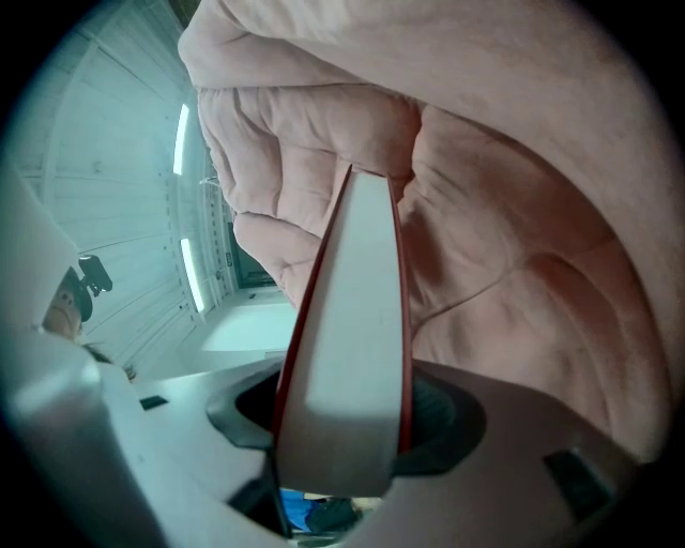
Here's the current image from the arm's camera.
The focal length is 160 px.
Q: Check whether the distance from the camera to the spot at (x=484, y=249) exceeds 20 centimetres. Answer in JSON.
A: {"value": false}
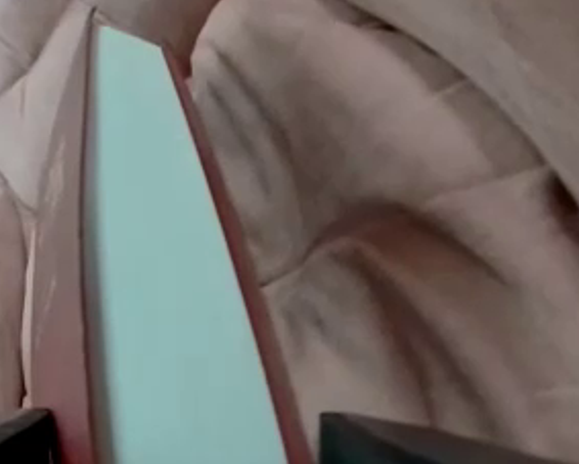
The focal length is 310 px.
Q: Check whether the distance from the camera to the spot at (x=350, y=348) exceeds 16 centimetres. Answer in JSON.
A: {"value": false}
